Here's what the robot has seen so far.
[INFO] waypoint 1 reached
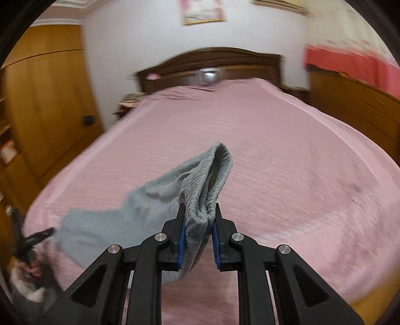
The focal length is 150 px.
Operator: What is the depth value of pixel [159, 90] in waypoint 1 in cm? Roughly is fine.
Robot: It's about 218 centimetres away.
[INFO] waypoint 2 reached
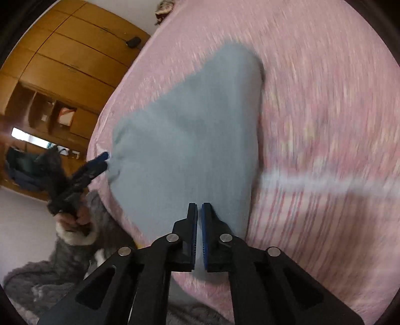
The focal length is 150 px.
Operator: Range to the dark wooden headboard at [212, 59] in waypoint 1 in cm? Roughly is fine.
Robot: 186 centimetres, roughly.
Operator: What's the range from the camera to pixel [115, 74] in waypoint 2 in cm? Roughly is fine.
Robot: Pixel [115, 74] in waypoint 2 sits about 191 centimetres away.
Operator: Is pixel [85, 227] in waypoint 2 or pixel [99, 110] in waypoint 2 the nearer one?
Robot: Looks like pixel [85, 227] in waypoint 2.
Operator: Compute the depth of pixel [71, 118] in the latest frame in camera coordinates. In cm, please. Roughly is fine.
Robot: Maybe 171 centimetres.
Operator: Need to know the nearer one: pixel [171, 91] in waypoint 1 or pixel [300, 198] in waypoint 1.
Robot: It's pixel [300, 198] in waypoint 1.
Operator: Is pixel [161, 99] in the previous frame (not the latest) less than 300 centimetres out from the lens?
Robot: Yes
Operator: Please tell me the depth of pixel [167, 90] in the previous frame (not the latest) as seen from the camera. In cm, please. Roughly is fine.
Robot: Depth: 181 centimetres.
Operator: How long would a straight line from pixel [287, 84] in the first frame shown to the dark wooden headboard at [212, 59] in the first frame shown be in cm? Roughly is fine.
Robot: It's about 123 centimetres.
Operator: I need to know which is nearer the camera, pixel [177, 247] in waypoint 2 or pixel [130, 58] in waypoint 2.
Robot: Pixel [177, 247] in waypoint 2 is closer.
